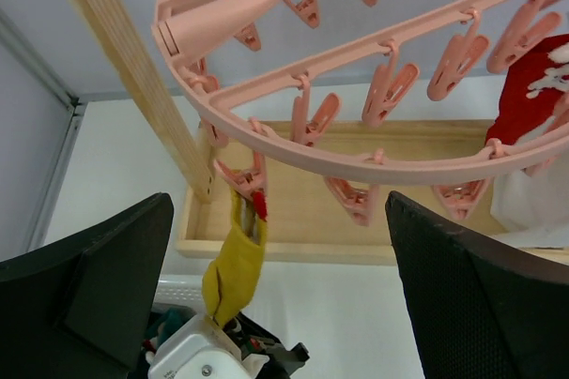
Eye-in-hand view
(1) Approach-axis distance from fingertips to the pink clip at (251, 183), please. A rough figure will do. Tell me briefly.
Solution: Around 6cm to go.
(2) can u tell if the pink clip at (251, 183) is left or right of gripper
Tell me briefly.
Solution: Left, no doubt.
